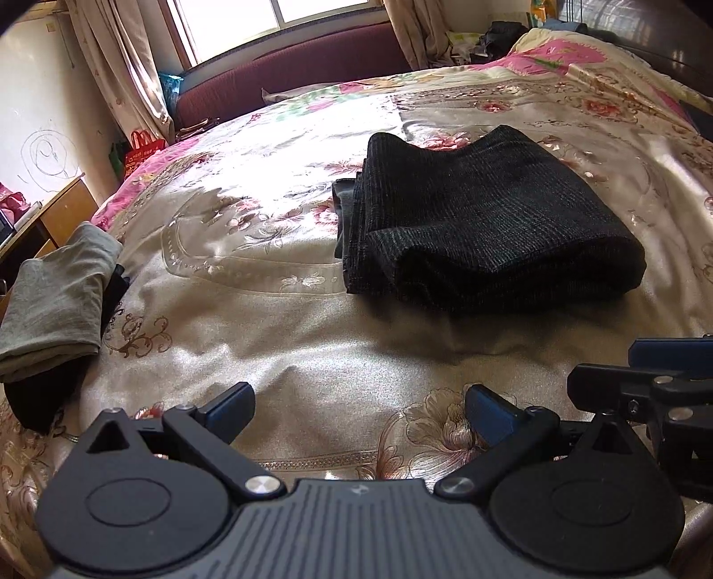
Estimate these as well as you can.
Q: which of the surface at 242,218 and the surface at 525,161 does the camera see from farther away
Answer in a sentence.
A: Of the pair the surface at 242,218 and the surface at 525,161, the one farther out is the surface at 242,218.
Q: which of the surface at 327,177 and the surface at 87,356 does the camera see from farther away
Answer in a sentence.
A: Of the pair the surface at 327,177 and the surface at 87,356, the one farther out is the surface at 327,177.
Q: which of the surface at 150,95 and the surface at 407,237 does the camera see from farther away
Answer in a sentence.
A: Of the pair the surface at 150,95 and the surface at 407,237, the one farther out is the surface at 150,95.
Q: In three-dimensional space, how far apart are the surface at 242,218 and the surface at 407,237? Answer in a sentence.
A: The Euclidean distance from the surface at 242,218 to the surface at 407,237 measures 10.2 in.
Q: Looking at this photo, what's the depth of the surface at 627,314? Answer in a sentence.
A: The range from the camera to the surface at 627,314 is 6.9 in.
